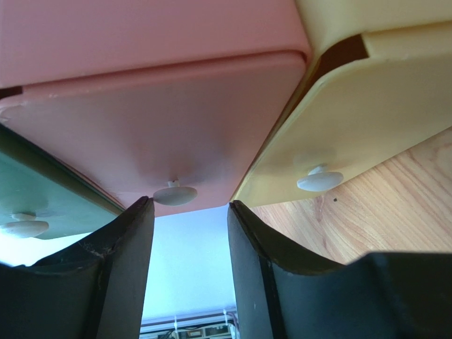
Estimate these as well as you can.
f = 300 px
Prompt: If only the right half of the picture were kept, would the part of the pink drawer seen at x=143, y=86 be cropped out?
Response: yes

Prompt: Which half of the photo, right or left, would you crop off to get rid of the part of the pink drawer seen at x=143, y=86?
Response: left

